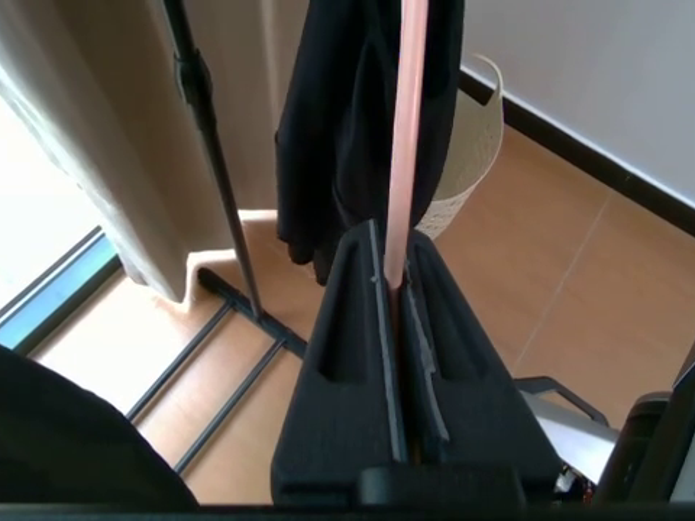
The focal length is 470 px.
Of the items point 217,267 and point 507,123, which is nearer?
point 217,267

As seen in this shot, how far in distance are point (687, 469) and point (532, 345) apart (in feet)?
3.263

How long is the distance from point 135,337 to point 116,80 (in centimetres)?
68.1

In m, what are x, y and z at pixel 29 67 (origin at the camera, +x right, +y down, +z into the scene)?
(-0.347, -0.211, 0.515)

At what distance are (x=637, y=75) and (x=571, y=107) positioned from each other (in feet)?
0.661

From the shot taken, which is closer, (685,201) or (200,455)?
(200,455)

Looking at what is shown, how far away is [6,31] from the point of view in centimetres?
47.9

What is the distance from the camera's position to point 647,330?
1.265 meters

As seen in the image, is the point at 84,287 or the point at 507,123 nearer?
the point at 84,287

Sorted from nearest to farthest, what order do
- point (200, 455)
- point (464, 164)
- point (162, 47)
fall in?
1. point (162, 47)
2. point (200, 455)
3. point (464, 164)

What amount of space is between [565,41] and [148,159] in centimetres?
109.5

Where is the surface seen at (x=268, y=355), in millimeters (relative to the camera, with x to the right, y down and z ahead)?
(-192, 228, 1149)

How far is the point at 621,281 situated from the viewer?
4.354ft

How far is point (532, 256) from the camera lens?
4.399 feet

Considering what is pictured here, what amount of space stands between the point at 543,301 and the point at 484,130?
484 mm

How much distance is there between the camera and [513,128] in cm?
155.1

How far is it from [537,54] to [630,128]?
33.0 centimetres

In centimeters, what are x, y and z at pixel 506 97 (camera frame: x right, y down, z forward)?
(49.7, -51.3, 148.6)

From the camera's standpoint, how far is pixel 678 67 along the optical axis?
3.703 ft

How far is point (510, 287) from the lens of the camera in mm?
1293

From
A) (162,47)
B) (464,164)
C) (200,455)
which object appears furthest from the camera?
(464,164)

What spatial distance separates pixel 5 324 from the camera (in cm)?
109.3

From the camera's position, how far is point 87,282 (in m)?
1.168
